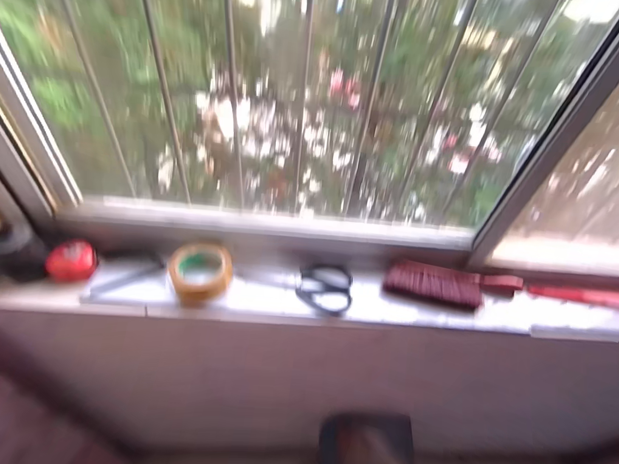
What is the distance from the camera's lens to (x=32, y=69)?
2.916 ft

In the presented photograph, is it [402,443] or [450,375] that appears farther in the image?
[450,375]

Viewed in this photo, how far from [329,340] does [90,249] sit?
3.188 ft

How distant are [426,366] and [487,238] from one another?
1.015m

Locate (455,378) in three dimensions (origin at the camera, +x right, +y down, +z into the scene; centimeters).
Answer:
(66.7, 66.8, 131.5)

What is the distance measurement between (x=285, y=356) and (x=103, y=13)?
1.578 m

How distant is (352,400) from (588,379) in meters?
0.903

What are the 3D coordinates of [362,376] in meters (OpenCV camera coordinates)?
(0.220, 0.606, 1.208)

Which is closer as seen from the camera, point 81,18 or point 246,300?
point 246,300

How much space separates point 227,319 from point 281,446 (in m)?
0.908

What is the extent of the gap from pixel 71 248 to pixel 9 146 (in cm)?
17.9

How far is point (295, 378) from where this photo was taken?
1.207 m

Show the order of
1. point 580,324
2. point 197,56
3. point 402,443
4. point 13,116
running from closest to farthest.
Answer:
point 13,116 < point 402,443 < point 580,324 < point 197,56

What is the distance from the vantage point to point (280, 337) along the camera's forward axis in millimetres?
1218

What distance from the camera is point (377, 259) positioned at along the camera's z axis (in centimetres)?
57.7

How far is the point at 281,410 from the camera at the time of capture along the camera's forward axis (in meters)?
1.169

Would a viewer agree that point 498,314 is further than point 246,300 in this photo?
Yes

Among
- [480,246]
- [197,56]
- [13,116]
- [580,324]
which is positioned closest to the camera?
[13,116]

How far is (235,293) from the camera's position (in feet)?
1.795

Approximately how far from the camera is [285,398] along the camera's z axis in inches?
46.56

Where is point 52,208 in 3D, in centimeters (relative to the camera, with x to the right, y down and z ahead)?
(-45.9, -4.2, 51.7)

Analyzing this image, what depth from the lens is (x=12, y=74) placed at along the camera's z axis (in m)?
0.409

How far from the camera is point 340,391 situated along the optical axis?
120.3 cm
